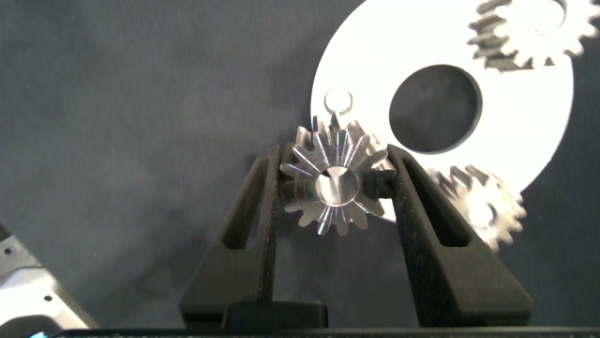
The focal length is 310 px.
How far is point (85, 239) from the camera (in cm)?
23.0
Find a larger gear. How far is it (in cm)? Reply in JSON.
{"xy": [340, 155], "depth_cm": 10.6}
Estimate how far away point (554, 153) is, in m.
0.17
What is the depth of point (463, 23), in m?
0.15
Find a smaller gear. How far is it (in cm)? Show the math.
Location: (484, 201)
Endpoints: (460, 169), (511, 230)
Span in pixels = √((511 − 460)² + (230 − 169)²) = 80 px
True span ≈ 3.9 cm
Distance from the camera = focal length × true span / span in pixels = 310 × 3.9 / 80 = 15.1 cm
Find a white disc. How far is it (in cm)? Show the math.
Location: (398, 37)
Endpoints: (338, 30), (560, 138)
Span in pixels = √((560 − 338)² + (138 − 30)²) = 247 px
True span ≈ 13.6 cm
Distance from the camera = focal length × true span / span in pixels = 310 × 13.6 / 247 = 17.1 cm
